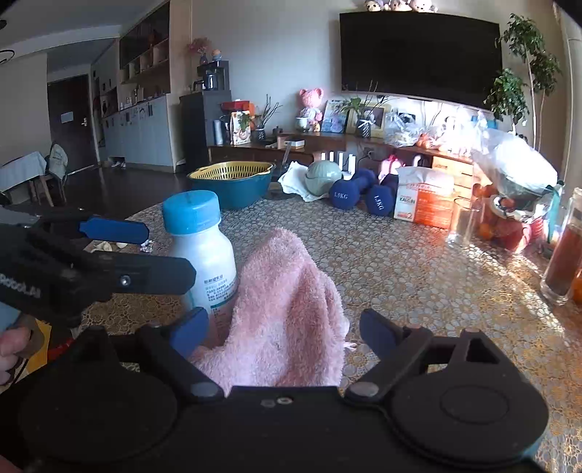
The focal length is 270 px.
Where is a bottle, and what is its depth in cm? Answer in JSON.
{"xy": [191, 214], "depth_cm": 16.1}
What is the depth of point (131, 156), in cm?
355.4
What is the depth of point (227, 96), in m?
2.435
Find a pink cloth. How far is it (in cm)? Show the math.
Position in the image: (290, 327)
Edges: (236, 300), (343, 362)
Span in the image = √((343 - 236)² + (362 - 300)²) = 124 px
Real span ≈ 8.3 cm
Distance from the camera = focal length × real span / span in the image = 270 × 8.3 / 124 = 18.1 cm
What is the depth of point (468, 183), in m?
1.332
